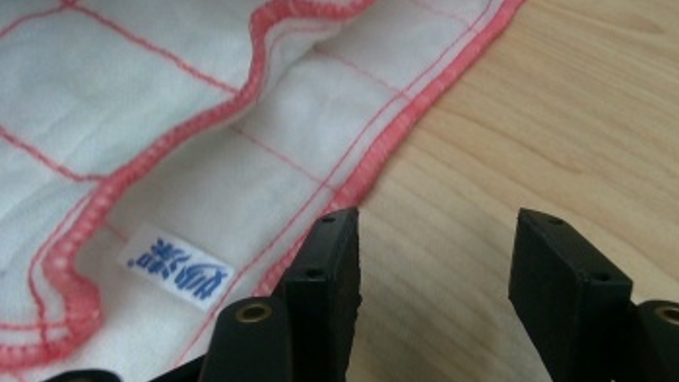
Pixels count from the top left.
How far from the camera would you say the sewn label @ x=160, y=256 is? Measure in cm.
Around 11.6 cm.
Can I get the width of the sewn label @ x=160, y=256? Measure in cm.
Close to 1.3 cm.
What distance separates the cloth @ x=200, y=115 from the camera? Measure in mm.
Approximately 137 mm.
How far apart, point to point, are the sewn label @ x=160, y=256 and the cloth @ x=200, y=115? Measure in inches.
They're about 1.9 in apart.
